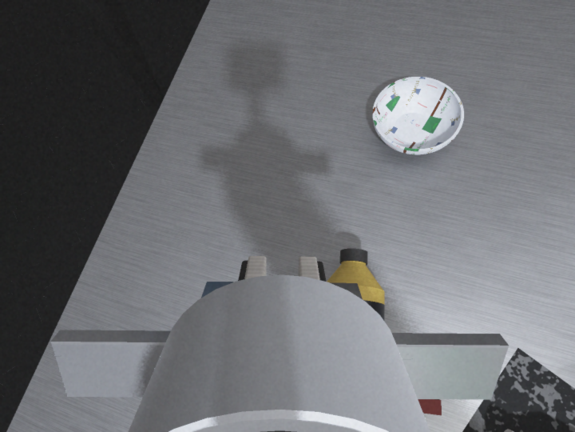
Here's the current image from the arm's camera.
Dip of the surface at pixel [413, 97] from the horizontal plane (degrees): 40 degrees
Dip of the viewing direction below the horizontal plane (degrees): 69 degrees
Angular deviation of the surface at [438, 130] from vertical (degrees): 59 degrees
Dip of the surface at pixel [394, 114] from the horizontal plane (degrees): 29 degrees
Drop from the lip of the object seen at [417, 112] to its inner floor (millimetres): 33 millimeters
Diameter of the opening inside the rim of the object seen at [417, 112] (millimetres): 101 millimeters
